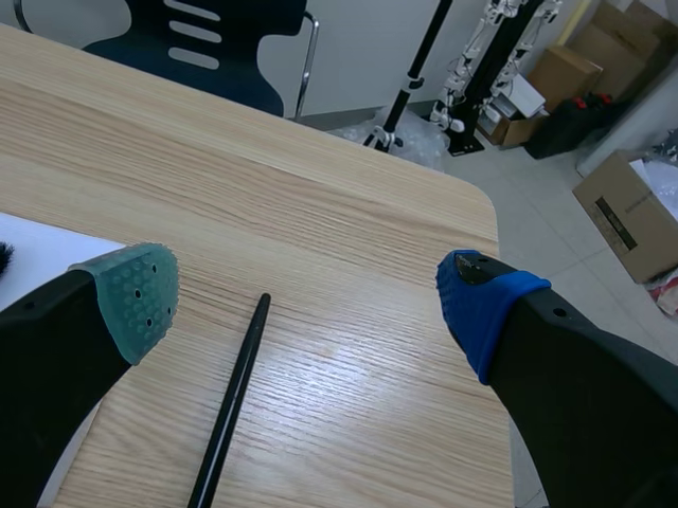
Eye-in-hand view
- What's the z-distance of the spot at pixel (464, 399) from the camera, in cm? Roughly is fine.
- The depth is 29 cm.
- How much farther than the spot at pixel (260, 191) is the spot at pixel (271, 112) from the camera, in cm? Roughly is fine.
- Roughly 41 cm.
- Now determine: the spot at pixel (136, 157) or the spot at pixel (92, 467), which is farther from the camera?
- I'd go with the spot at pixel (136, 157).
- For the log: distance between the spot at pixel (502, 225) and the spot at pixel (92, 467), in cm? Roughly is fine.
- It's about 145 cm.
